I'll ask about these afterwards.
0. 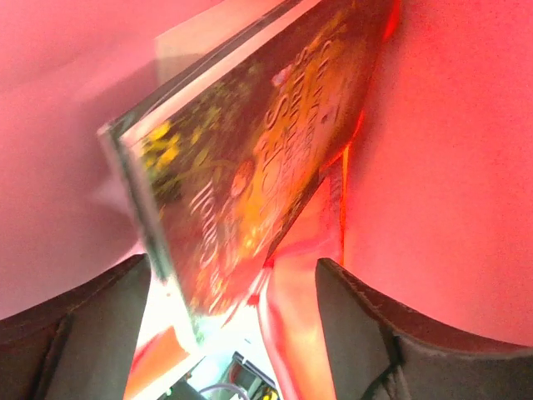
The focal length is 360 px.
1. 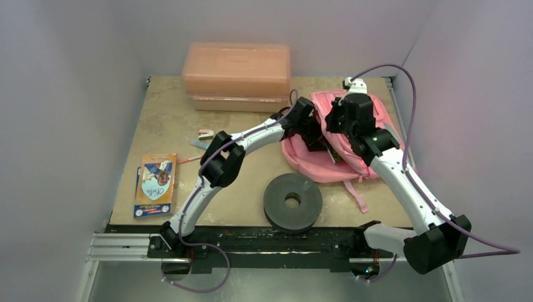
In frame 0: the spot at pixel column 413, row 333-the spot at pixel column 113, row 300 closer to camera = The spot at pixel column 413, row 333
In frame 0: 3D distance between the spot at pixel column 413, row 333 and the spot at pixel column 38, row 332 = 7.4 centimetres
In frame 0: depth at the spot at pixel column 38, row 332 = 6.8 centimetres
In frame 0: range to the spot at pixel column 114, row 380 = 10.1 centimetres
